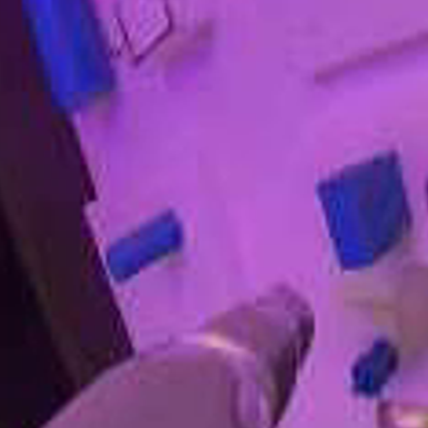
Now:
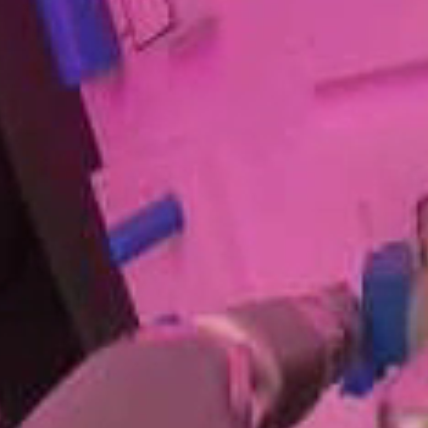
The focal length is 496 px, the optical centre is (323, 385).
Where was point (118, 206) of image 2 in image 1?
[114, 227]
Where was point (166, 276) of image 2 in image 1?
[163, 298]
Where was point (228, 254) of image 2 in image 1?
[228, 266]
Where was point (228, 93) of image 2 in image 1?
[226, 96]
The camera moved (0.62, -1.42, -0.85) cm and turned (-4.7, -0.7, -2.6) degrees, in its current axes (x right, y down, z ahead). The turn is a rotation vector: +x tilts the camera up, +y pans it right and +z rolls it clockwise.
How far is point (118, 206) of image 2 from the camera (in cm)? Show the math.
Same point in image 1: (114, 227)
Lens distortion: too large to triangulate
Depth by eye ≈ 28.2 cm
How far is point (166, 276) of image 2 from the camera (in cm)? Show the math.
Same point in image 1: (163, 298)
Lens distortion: too large to triangulate
Depth by eye ≈ 27.3 cm
